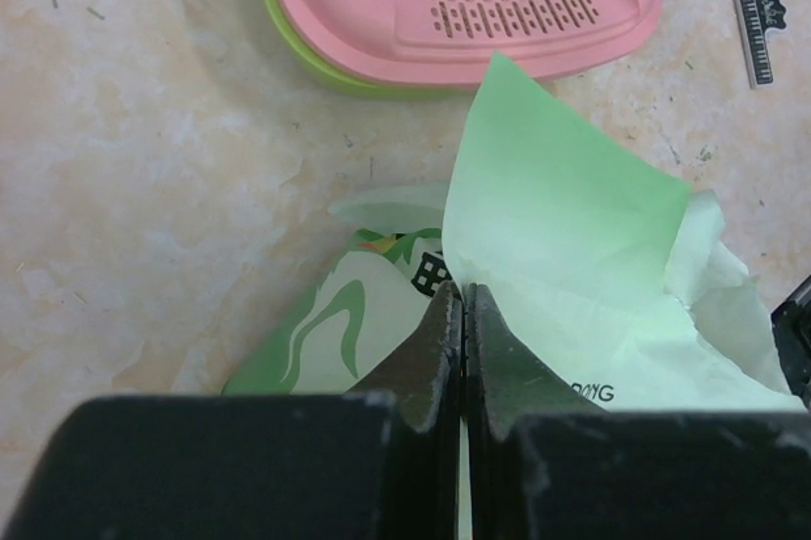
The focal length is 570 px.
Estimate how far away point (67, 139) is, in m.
0.34
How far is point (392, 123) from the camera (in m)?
0.41
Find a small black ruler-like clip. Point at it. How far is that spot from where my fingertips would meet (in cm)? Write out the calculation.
Where the fingertips would meet: at (466, 299), depth: about 14.9 cm
Small black ruler-like clip: at (760, 9), depth: about 56.1 cm
Ahead = object depth - fingertip depth = 56.1 - 14.9 = 41.2 cm
Right of the fingertips: about 29.4 cm
Down from the fingertips: about -23.5 cm
Total distance = sqrt(ahead^2 + right^2 + down^2) = sqrt(41.2^2 + 29.4^2 + (-23.5)^2) = 55.8 cm
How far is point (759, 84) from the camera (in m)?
0.55
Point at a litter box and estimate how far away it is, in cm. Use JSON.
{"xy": [401, 28], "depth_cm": 31.6}
